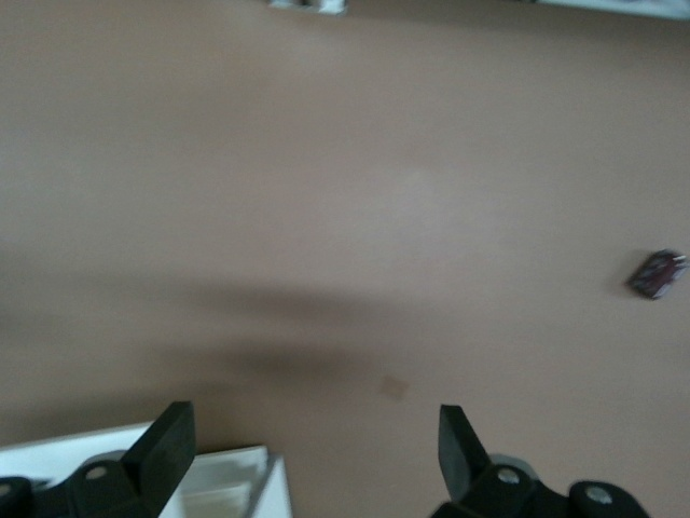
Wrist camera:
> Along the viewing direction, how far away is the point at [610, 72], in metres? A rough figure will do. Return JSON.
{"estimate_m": 0.46}
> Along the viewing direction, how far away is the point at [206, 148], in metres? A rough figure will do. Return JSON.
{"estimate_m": 0.48}
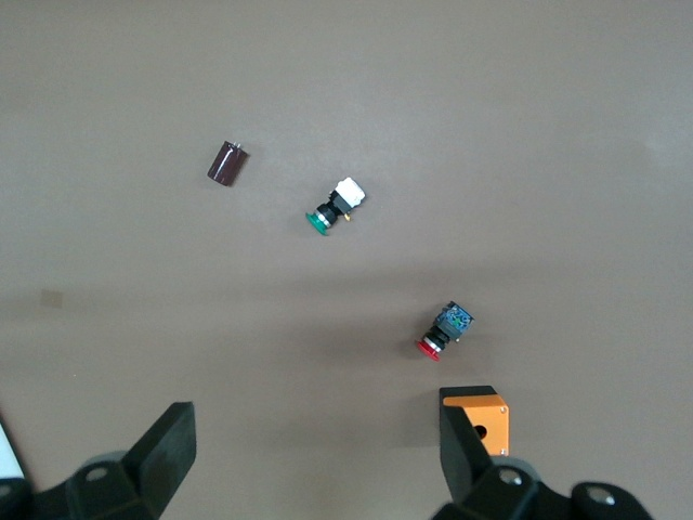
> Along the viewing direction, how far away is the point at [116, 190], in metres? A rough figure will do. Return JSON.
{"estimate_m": 0.56}
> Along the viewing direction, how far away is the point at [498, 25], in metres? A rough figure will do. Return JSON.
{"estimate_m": 0.53}
